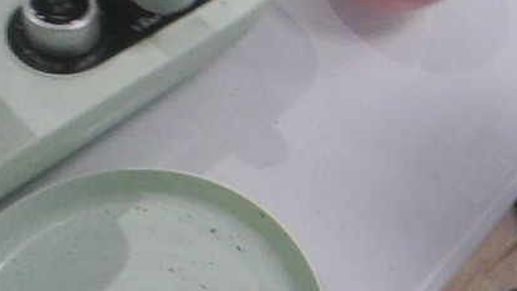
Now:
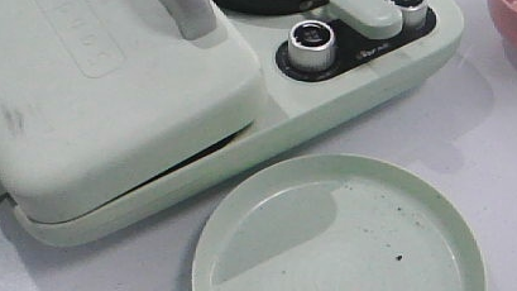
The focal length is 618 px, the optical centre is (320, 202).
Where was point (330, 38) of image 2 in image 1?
[90, 7]
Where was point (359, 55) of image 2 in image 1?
[137, 24]
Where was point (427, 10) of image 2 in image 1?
out of view
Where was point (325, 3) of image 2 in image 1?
out of view
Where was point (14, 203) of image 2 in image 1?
out of view
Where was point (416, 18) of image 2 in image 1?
out of view
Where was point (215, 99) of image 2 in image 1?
out of view
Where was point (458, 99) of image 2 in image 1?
[274, 64]
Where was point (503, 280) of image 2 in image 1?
out of view
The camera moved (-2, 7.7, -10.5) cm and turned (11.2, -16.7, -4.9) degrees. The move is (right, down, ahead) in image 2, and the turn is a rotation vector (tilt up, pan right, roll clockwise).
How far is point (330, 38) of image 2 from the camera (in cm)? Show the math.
In image 1: (90, 7)
Lens distortion: small
Without the rotation = (90, 7) rotated by (-11.2, 16.7, 4.9) degrees = (296, 132)
Disparity in y = 132 - 38 = 94 px
Pixels from centre = 132 - 202 = -70 px
Depth = (focal length * move down - pixels from centre * move ahead) / disparity = (618 * 7.7 - (-70) * (-10.5)) / 94 = (4758.6 - 735) / 94 = 4023.6 / 94 = 42.8 cm
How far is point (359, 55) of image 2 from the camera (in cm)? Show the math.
In image 1: (137, 24)
Lens distortion: small
Without the rotation = (137, 24) rotated by (-11.2, 16.7, 4.9) degrees = (335, 148)
Disparity in y = 148 - 55 = 93 px
Pixels from centre = 148 - 202 = -54 px
Depth = (focal length * move down - pixels from centre * move ahead) / disparity = (618 * 7.7 - (-54) * (-10.5)) / 93 = (4758.6 - 567) / 93 = 4191.6 / 93 = 45.1 cm
